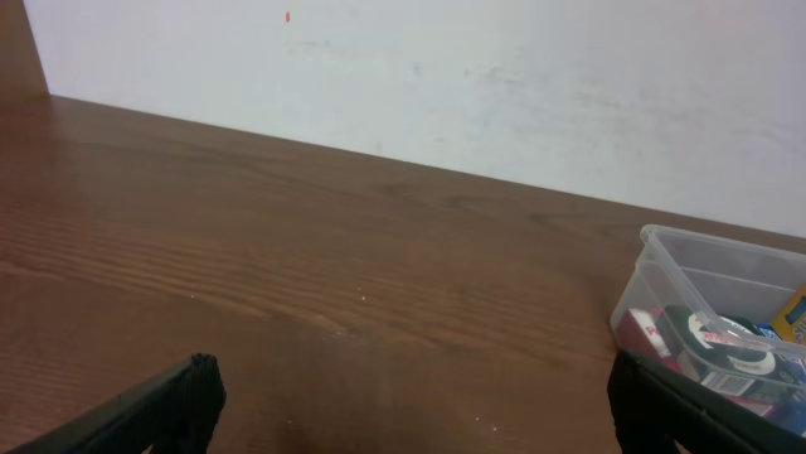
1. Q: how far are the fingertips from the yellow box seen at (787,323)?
~42.9 centimetres
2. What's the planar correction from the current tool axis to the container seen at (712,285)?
27.5 centimetres right, 13.4 centimetres down
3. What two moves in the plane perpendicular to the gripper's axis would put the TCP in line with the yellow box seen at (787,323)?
33.6 centimetres right, 16.0 centimetres down
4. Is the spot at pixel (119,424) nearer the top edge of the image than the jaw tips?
no
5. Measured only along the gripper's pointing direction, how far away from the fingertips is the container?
~23.4 centimetres
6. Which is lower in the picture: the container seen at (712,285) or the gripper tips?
the gripper tips
